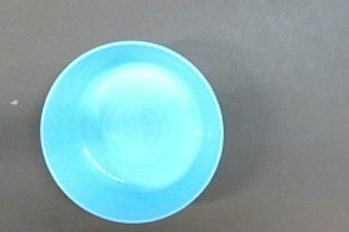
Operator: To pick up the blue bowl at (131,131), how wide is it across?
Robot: Roughly 12.8 centimeters.
